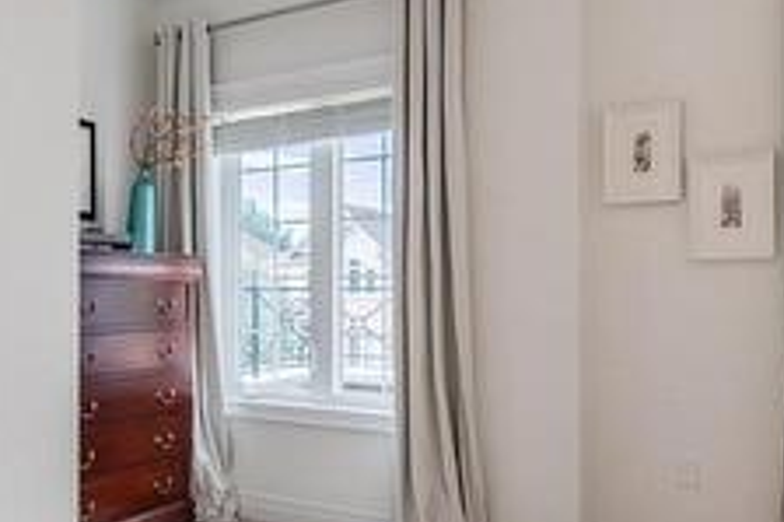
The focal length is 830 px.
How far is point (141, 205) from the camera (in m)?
3.721
